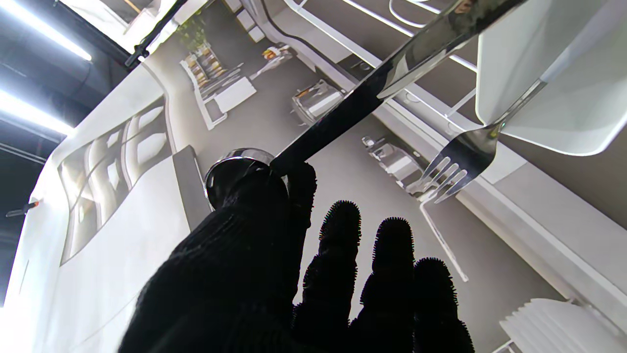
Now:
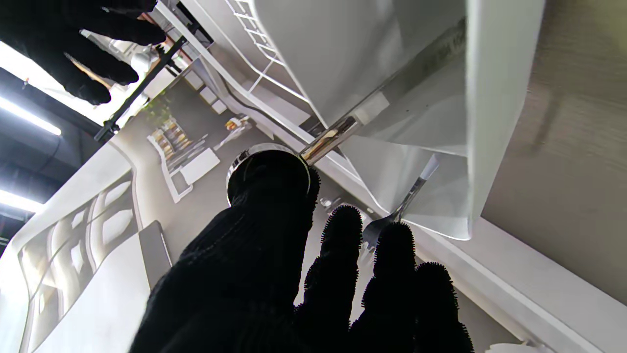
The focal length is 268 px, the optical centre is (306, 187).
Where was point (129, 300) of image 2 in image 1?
[163, 217]
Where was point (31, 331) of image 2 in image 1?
[72, 237]
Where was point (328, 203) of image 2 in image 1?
[371, 142]
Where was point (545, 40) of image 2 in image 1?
out of view
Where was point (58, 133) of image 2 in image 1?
[88, 59]
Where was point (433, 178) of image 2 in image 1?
[557, 81]
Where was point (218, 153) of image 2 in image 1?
[254, 83]
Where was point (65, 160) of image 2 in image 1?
[96, 87]
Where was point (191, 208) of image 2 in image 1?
[225, 136]
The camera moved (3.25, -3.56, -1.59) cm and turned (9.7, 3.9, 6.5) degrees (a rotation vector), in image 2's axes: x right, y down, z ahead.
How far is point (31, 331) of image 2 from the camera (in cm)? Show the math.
Same point in image 1: (72, 237)
Lens distortion: too large to triangulate
Depth ≈ 65.7 cm
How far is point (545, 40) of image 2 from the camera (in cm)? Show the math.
Same point in image 1: out of view, so can't triangulate
Depth ≈ 14.0 cm
